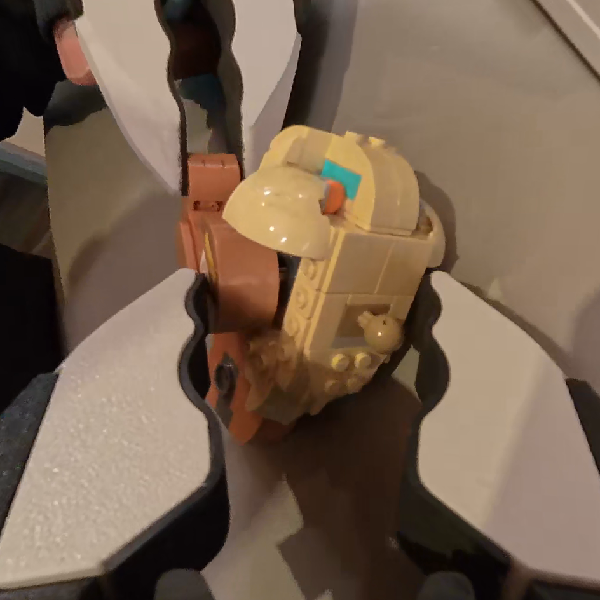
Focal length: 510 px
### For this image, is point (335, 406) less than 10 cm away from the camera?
nope

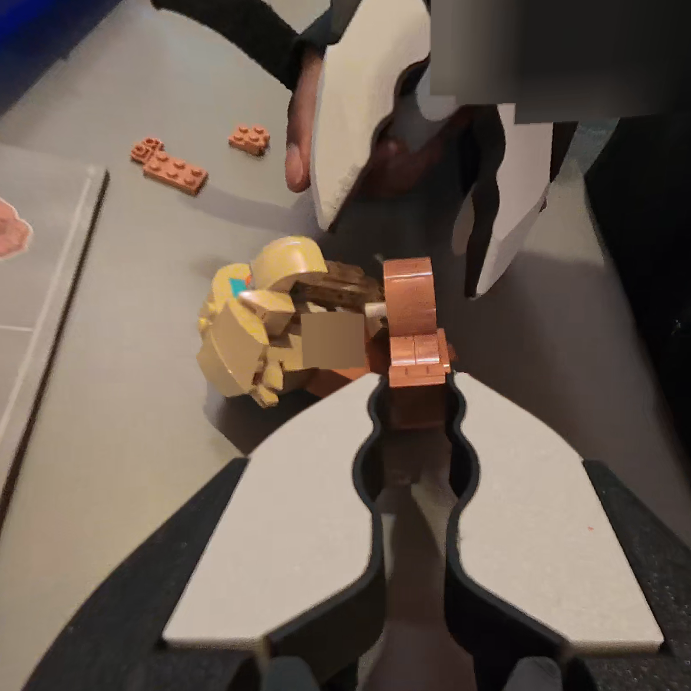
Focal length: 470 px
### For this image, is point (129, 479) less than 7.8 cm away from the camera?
nope

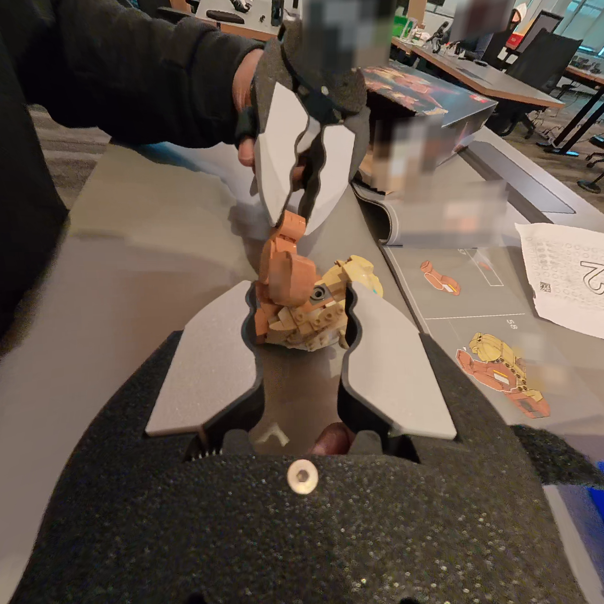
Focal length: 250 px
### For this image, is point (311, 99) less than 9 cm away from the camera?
nope

